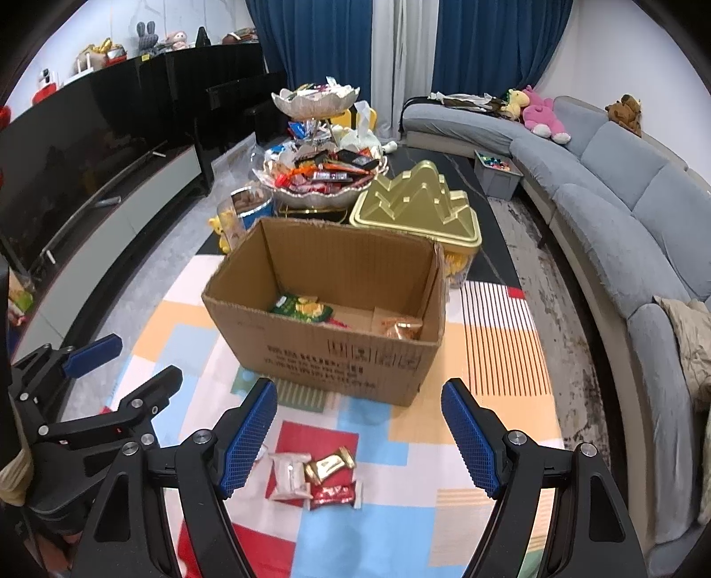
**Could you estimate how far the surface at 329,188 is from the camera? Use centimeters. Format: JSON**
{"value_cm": 49.0}

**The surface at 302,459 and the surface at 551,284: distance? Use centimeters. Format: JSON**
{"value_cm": 121.9}

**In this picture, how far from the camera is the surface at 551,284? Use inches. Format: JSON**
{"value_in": 39.9}

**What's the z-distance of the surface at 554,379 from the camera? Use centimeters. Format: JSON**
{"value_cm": 73.6}

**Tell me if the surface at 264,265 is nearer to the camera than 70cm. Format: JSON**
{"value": true}

